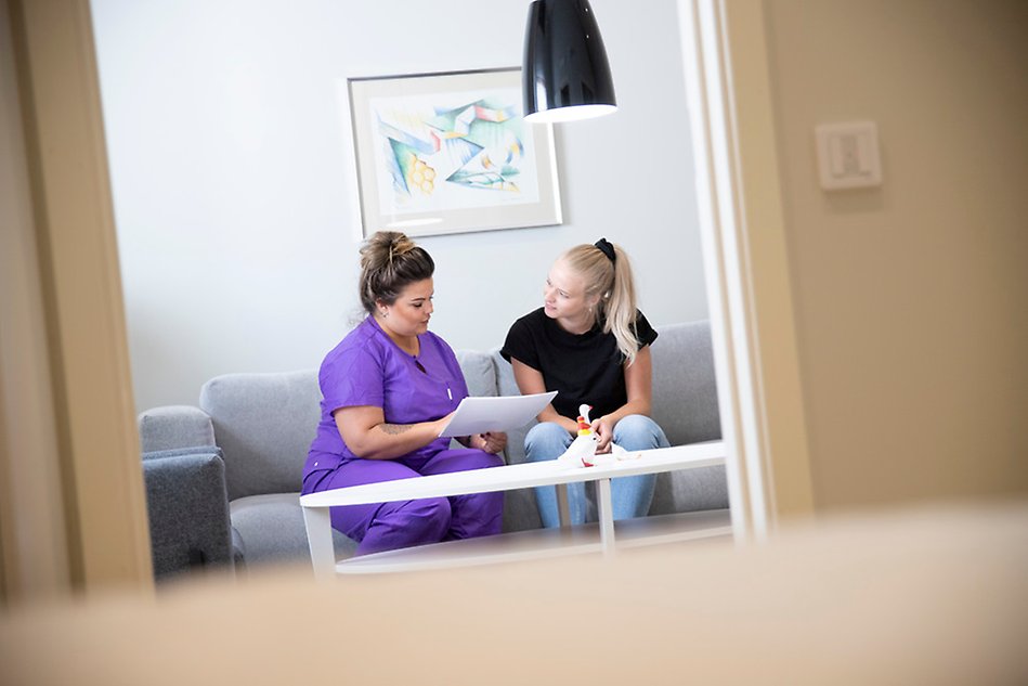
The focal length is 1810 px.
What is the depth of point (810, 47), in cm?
323.3
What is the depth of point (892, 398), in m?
3.233
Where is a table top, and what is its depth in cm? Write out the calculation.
Pixel: (518, 477)
Edges: (300, 503), (723, 454)
Apparent size = √((723 - 300)² + (503 - 454)²) = 426 px
Actual size ≈ 101.1 cm
Distance from the camera = focal length · actual size / apparent size = 1810 · 101.1 / 426 = 429.6 cm
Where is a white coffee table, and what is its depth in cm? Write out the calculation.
Pixel: (508, 483)
Edges: (310, 535), (723, 464)
Apparent size = √((723 - 310)² + (535 - 464)²) = 419 px
Actual size ≈ 100.8 cm
Distance from the camera = focal length · actual size / apparent size = 1810 · 100.8 / 419 = 435.4 cm
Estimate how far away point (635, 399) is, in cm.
517.0
